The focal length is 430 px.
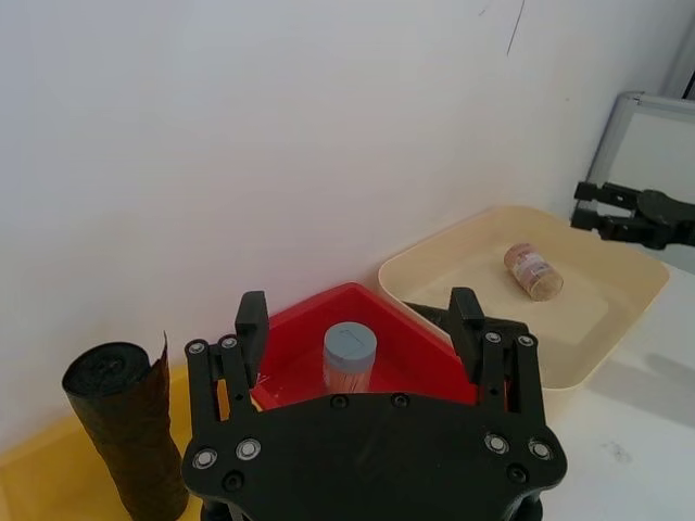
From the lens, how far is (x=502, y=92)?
1.971ft

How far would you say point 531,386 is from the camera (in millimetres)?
132

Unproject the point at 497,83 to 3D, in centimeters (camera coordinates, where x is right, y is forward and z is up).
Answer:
(20.9, 58.5, 24.7)

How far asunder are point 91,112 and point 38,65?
0.035 m

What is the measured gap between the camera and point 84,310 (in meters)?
0.309

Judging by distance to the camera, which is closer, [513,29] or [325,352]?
[325,352]

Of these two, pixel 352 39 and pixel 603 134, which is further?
pixel 603 134

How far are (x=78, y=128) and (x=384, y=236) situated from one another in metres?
0.362

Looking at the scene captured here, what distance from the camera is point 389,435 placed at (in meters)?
0.108

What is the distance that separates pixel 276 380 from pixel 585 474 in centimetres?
33.1

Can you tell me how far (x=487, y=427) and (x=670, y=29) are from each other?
130.0 centimetres

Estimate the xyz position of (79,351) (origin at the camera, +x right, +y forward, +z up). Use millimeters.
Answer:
(-199, 316, -66)

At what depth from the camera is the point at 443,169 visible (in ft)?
1.914

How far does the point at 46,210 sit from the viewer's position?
266mm

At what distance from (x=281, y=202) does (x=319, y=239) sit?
0.075 metres

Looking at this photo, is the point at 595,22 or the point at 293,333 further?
the point at 595,22

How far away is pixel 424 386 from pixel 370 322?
9.4cm

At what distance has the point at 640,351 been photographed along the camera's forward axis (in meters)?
0.593

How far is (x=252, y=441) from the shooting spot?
0.108m

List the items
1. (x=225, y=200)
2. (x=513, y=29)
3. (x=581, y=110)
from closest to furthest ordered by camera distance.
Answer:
1. (x=225, y=200)
2. (x=513, y=29)
3. (x=581, y=110)

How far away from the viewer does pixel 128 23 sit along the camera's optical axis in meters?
0.258

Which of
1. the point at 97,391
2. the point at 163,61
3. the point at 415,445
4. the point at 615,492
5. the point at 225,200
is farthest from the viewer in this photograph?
the point at 615,492

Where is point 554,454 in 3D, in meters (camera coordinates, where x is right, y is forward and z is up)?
(0.050, 0.102, -0.046)
